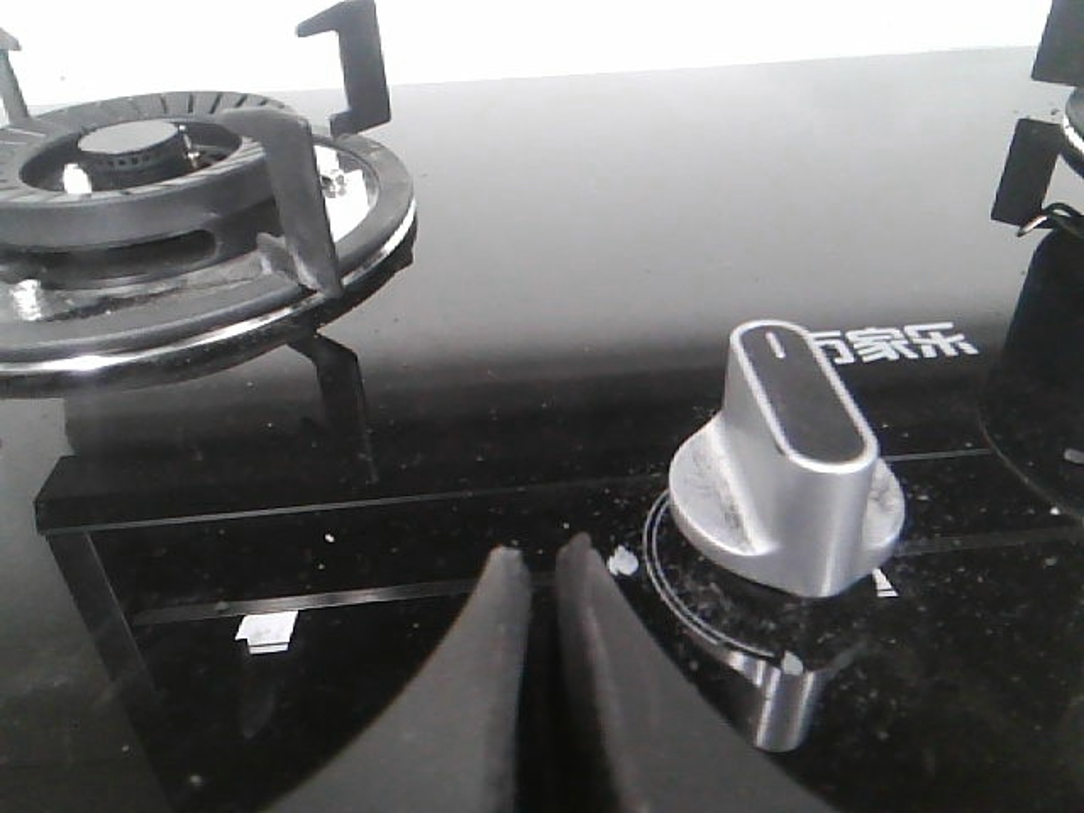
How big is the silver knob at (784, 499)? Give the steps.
True size ≈ 3.8 cm
Edges: (748, 578), (840, 382)
Size in the image = sqrt((840 - 748)^2 + (578 - 382)^2) = 217 px
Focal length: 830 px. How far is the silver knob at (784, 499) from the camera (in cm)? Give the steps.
Distance = focal length * true size / size in the image = 830 * 3.8 / 217 = 14.5 cm
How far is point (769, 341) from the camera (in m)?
0.162
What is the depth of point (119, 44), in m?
0.521
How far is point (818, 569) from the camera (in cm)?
14.2
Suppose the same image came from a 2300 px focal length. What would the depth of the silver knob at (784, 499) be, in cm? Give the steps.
Distance = focal length * true size / size in the image = 2300 * 3.8 / 217 = 40.3 cm
